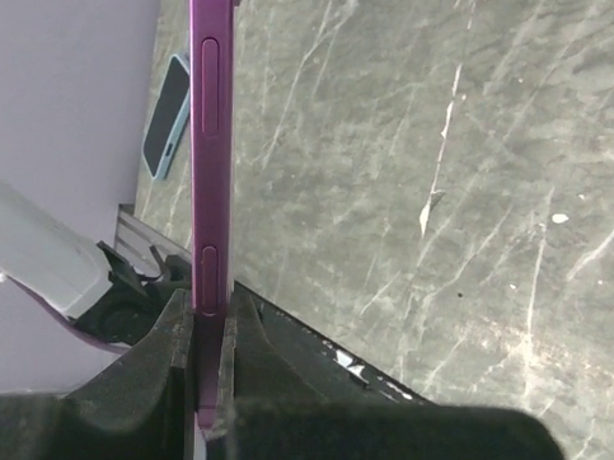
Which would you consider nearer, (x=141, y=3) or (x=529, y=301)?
(x=529, y=301)

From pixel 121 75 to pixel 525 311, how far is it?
0.633m

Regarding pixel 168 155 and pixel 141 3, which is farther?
pixel 141 3

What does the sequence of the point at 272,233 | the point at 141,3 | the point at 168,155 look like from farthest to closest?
1. the point at 141,3
2. the point at 168,155
3. the point at 272,233

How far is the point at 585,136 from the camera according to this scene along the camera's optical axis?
0.301 m

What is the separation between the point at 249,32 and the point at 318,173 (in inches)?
7.36

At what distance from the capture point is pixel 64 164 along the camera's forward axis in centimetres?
73.5

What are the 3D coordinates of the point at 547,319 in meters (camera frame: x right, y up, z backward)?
(0.127, -0.048, -0.312)

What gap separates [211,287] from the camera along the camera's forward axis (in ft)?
0.391

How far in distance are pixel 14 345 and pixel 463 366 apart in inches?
26.01

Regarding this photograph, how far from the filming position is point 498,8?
34.0 centimetres

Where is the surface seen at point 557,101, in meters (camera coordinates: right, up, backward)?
(0.132, 0.069, -0.312)

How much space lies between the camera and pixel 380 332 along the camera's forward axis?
0.402m

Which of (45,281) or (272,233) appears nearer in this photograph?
(45,281)

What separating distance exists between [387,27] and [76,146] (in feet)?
1.661

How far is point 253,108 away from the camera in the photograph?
0.539 meters

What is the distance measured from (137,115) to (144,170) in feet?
0.312

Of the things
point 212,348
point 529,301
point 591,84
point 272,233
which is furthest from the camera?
point 272,233

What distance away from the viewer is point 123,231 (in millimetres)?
790

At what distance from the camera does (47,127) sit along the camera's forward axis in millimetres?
709

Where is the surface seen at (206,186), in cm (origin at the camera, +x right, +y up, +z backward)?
(-2.0, 0.9, -10.7)

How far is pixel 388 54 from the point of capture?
0.405 m

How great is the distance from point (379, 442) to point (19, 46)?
772 mm
